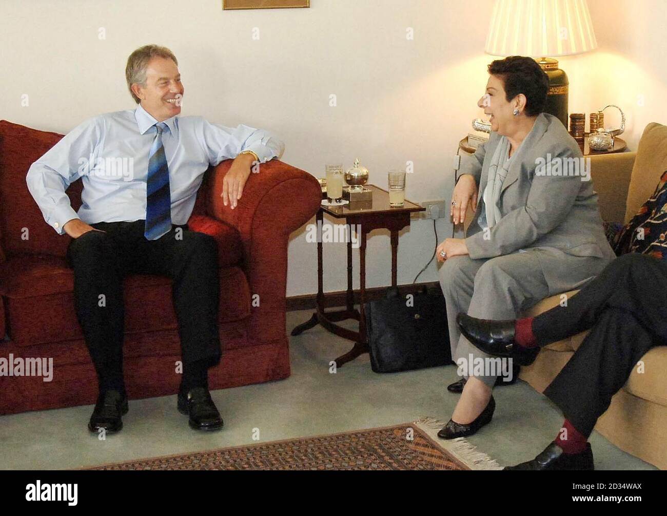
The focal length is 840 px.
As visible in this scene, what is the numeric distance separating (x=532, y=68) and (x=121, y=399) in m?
1.62

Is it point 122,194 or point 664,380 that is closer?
point 664,380

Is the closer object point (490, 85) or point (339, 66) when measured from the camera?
point (490, 85)

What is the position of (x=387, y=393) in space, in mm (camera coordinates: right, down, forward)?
(182, 455, 2832)

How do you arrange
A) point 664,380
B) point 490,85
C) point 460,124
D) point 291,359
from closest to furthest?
1. point 664,380
2. point 490,85
3. point 291,359
4. point 460,124

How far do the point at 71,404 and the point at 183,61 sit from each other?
1413mm

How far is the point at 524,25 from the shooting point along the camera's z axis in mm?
3277

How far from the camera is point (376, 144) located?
3652 mm

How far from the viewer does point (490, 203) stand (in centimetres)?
273

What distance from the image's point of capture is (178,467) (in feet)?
7.60

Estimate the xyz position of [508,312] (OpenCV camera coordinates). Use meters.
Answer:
(0.52, 0.16, 2.48)

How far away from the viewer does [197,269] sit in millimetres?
2600

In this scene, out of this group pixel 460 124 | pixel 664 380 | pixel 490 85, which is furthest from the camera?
pixel 460 124

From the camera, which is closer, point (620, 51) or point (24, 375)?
point (24, 375)

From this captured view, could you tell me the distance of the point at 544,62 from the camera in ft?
11.3

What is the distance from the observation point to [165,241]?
2.75 m

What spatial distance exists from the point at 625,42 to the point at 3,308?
8.47ft

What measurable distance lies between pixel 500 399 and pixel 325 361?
2.26 ft

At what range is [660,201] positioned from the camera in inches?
102

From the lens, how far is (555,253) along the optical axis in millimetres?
2559

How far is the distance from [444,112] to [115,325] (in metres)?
1.84

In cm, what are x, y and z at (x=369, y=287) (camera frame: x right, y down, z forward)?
(16, 13, 383)
